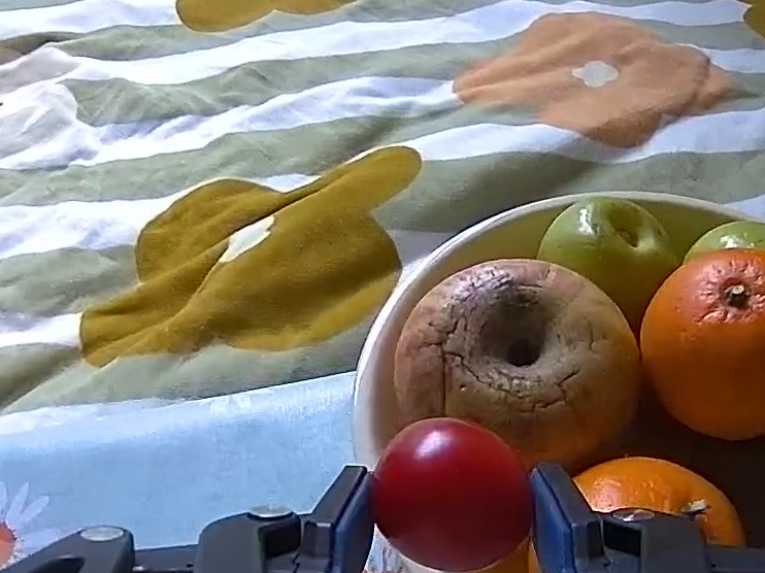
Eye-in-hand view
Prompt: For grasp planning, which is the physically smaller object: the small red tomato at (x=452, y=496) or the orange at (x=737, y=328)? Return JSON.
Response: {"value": "small red tomato"}

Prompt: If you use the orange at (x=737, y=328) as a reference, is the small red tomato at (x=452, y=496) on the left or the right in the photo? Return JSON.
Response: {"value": "left"}

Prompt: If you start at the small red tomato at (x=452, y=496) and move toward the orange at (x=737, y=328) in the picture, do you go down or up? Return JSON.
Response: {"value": "up"}

